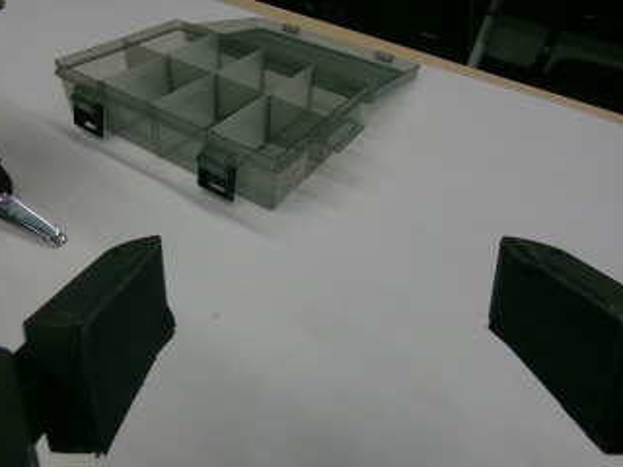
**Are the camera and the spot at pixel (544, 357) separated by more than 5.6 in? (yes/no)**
No

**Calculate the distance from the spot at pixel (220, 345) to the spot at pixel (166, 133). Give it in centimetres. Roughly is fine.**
15

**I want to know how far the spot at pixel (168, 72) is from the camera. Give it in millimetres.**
324

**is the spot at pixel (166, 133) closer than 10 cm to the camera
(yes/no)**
No

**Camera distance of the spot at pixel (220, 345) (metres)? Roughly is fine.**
0.20

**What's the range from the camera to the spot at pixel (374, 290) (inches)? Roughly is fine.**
9

